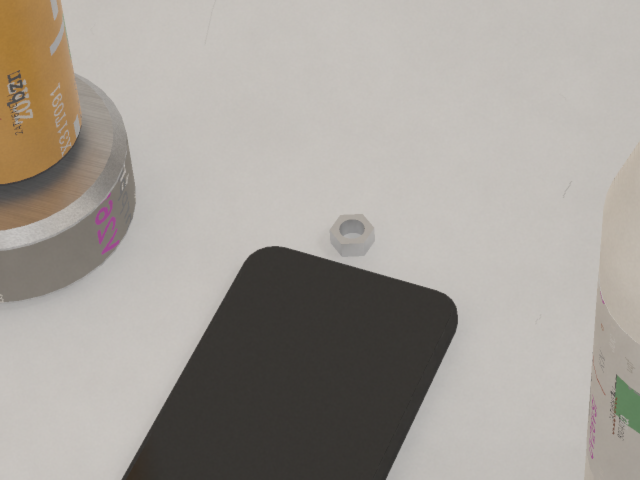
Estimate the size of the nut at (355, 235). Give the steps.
Actual span ≈ 1.4 cm
Edge pixels: (330, 235), (374, 235)
Span in pixels = 374 - 330 = 44 px
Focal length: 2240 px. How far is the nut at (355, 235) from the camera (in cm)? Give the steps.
Distance = focal length · actual span / span in pixels = 2240 · 1.4 / 44 = 71.3 cm
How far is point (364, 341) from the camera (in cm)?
70.3
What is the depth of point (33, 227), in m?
0.71
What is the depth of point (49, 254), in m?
0.71
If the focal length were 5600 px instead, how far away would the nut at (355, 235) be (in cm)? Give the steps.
Distance = focal length · actual span / span in pixels = 5600 · 1.4 / 44 = 178.2 cm
